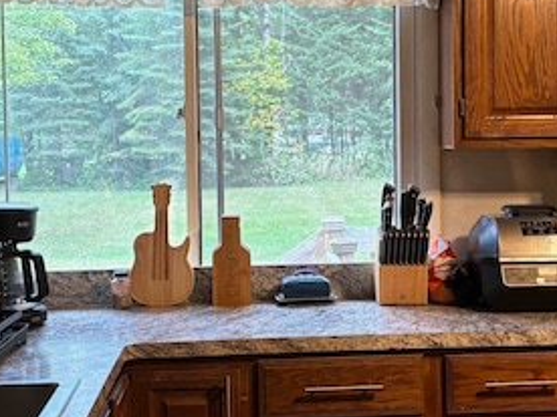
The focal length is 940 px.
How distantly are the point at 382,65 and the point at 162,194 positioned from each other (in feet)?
2.64

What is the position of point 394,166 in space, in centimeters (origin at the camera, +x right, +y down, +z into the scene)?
(37, -14, 297)

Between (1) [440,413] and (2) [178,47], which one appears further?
(2) [178,47]

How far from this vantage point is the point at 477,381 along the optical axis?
7.82 ft

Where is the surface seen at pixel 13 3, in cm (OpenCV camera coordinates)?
(-78, -61, 277)

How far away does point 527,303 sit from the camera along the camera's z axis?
101 inches

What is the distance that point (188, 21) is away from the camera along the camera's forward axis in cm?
290

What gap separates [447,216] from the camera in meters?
2.94

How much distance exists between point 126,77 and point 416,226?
101 cm

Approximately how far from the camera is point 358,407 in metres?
2.39

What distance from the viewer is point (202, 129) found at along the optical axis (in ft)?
9.65

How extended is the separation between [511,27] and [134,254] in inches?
50.8

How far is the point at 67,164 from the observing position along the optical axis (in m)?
2.93

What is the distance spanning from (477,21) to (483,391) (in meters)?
1.01

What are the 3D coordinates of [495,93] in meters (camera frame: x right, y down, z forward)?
(0.61, -0.32, 2.60)

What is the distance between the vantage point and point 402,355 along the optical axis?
93.9 inches

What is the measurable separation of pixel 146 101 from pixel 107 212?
1.20ft

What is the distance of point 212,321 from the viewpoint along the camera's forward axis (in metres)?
2.60

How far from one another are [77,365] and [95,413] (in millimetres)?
277

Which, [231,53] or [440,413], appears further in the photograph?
[231,53]
